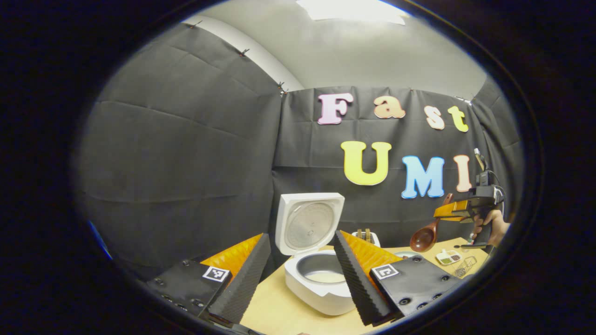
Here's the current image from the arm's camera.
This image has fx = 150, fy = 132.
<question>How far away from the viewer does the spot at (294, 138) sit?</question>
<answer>120.4 centimetres</answer>
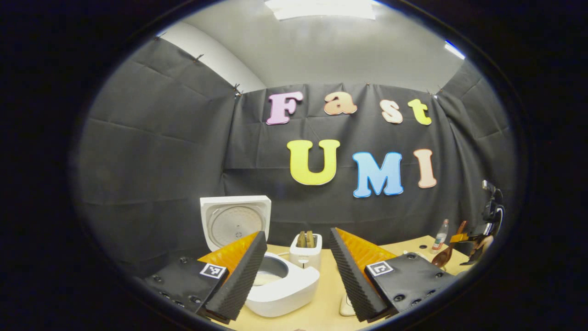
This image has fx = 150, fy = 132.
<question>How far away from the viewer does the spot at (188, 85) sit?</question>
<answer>67.8 centimetres</answer>
